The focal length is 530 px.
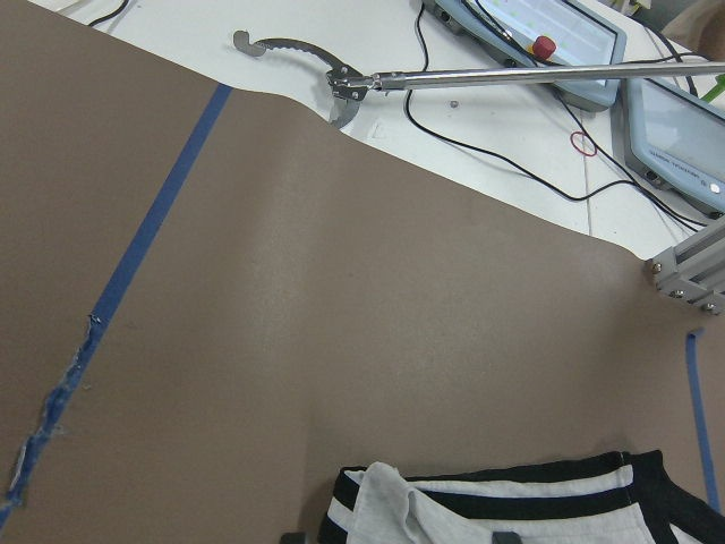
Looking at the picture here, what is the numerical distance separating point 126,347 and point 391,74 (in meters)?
0.42

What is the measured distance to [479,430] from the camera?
0.31 meters

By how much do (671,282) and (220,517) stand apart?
0.37 meters

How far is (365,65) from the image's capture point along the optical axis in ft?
2.02

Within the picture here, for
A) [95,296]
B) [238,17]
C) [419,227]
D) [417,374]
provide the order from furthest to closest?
[238,17]
[419,227]
[417,374]
[95,296]

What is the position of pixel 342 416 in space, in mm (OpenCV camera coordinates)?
(-11, 77, 288)

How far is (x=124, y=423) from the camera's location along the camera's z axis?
0.25 meters

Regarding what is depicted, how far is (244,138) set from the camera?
35.9 cm

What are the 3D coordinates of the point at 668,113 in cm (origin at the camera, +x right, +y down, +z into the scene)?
(44.2, -23.3, 76.0)

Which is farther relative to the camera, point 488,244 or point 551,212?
point 551,212

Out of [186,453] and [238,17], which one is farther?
[238,17]

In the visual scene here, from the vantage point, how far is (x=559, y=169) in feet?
2.14

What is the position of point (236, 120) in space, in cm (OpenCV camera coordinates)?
(-8.8, -10.7, 36.4)

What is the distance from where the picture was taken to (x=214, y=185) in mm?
332

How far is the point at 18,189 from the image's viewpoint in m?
0.29

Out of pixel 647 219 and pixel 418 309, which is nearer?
pixel 418 309

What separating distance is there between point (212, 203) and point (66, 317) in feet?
0.35

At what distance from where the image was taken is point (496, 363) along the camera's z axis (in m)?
0.34

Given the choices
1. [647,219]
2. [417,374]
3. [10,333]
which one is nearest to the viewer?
[10,333]

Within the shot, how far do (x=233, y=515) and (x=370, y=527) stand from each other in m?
0.07

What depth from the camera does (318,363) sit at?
29.9 cm

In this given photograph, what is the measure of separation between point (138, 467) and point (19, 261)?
0.402 ft

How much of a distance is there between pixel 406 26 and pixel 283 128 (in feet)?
1.30
